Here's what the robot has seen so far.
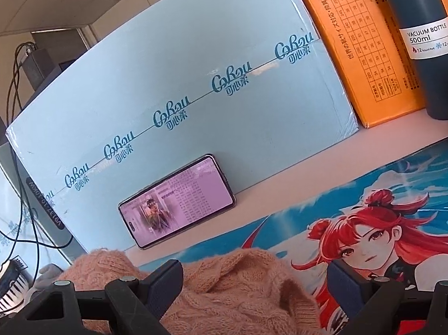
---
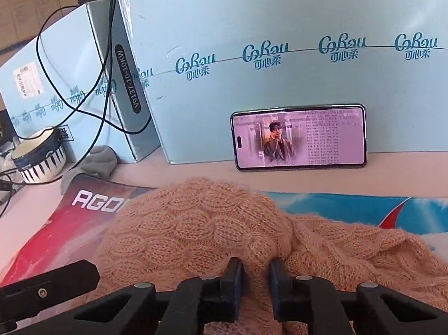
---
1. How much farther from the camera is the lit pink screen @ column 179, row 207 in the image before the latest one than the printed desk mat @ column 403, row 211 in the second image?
12.8 cm
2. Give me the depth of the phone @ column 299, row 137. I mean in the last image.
34.7 cm
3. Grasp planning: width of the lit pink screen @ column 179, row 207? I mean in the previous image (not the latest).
6.7 cm
